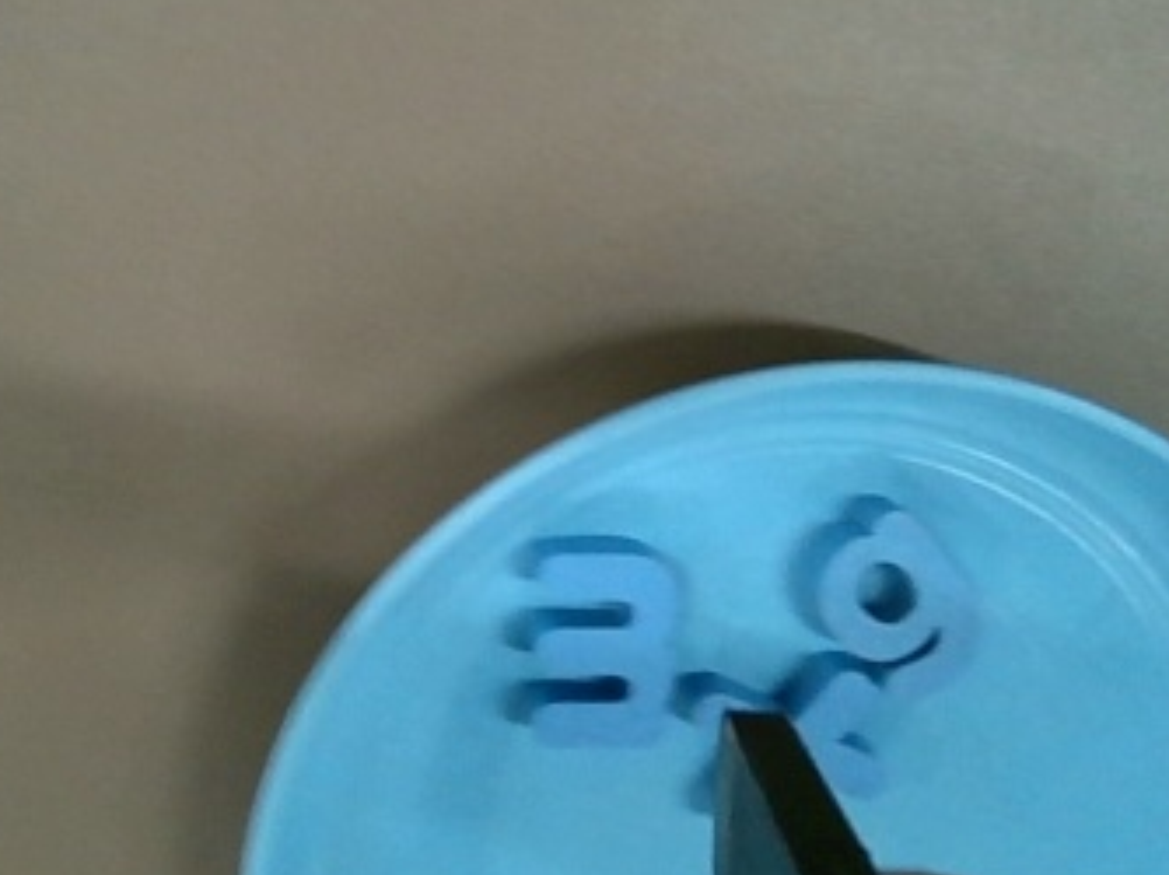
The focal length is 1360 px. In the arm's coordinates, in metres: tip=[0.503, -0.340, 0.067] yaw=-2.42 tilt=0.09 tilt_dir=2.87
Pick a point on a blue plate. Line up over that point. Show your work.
Blue plate: pixel (1083, 698)
Spot straight below the gripper: (326, 542)
Gap right in the image ≈ 0.136 m
Gap up in the image ≈ -0.033 m
Image right, in the arm's axes = (cos(yaw), sin(yaw)) = (cos(-2.42), sin(-2.42)) = (-0.751, -0.661)
Image up, in the arm's axes = (-sin(yaw), cos(yaw)) = (0.661, -0.751)
Move = gap right × image right + gap up × image up = 0.136 × (-0.751, -0.661) + (-0.033) × (0.661, -0.751) = (-0.124, -0.065) m
Goal = tip + move = (0.503, -0.340) + (-0.124, -0.065) = (0.379, -0.405) m
Length of the move = √((-0.124)² + (-0.065)²) = 0.140 m
Already lined up (within 0.02 m)? 0.140 ≥ 0.02, so no
